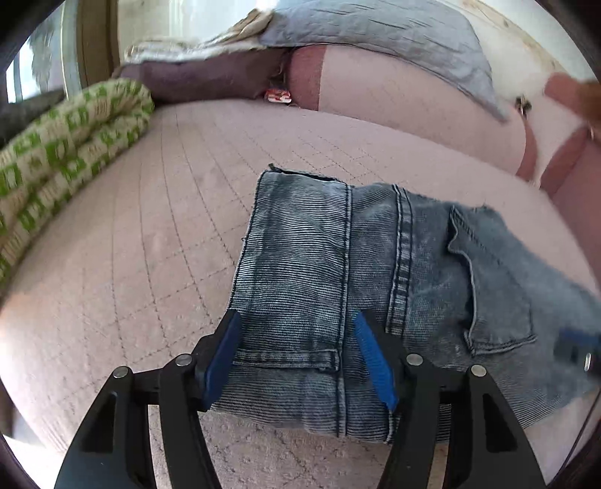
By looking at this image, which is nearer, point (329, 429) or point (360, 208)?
point (329, 429)

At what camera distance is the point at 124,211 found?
0.193 metres

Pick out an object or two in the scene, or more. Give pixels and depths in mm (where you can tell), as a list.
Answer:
- blue denim pants (337, 285): 122 mm
- pink bolster (412, 105): 417 mm
- pink quilted bed (157, 233): 177 mm
- green-and-cream patterned quilt (56, 165)

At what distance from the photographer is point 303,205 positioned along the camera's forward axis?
0.477ft

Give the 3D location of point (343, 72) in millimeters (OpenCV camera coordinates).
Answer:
(101, -421, 410)

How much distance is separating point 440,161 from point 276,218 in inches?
14.38

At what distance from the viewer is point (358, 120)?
17.78 inches

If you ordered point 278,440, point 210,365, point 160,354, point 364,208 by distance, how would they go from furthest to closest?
1. point 364,208
2. point 160,354
3. point 278,440
4. point 210,365

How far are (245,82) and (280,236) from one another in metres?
0.464

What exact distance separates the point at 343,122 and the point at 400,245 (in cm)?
38.3

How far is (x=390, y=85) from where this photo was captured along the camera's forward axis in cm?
40.3

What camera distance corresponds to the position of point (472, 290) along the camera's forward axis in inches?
4.77

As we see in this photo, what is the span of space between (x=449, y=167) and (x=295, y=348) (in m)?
0.403

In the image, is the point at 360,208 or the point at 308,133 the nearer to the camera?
the point at 360,208

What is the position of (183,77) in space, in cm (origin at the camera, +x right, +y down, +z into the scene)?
(-27.1, -40.7, 36.9)

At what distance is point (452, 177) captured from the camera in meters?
0.306

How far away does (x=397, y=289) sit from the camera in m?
0.121

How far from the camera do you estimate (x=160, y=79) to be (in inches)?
14.21
